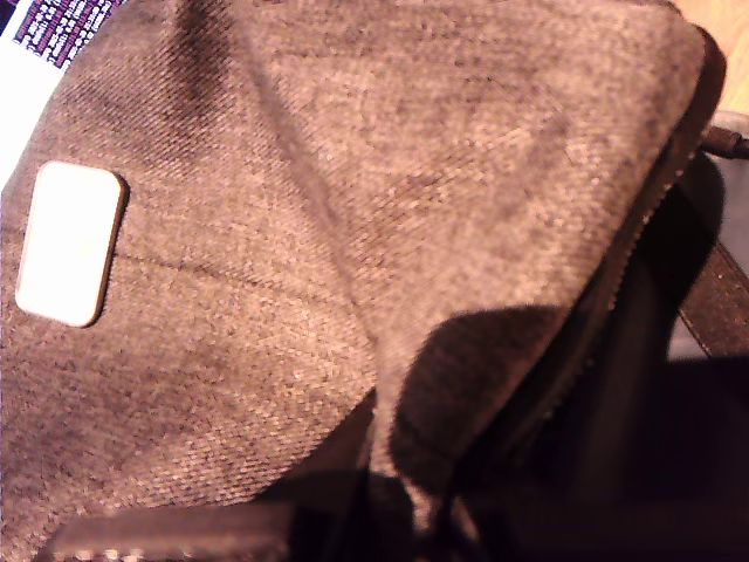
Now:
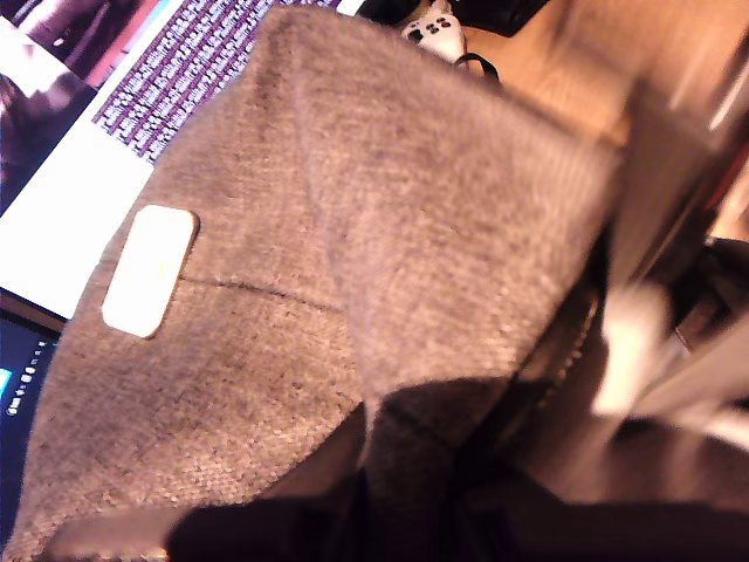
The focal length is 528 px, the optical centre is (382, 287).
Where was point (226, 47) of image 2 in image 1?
out of view
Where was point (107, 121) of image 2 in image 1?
[32, 40]
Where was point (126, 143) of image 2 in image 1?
[59, 63]
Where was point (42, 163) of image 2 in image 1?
out of view
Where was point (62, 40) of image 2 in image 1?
out of view
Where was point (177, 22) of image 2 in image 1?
out of view
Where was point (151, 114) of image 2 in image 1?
[81, 27]
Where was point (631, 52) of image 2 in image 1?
out of view
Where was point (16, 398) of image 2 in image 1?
out of view
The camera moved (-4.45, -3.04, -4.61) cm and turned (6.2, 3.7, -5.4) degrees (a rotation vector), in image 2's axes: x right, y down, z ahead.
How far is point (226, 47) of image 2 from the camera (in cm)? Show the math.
Match in image 1: out of view, so can't triangulate
Depth by eye ≈ 50.2 cm
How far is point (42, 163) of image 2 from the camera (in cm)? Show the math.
Match in image 1: out of view, so can't triangulate
Depth by eye ≈ 43.7 cm
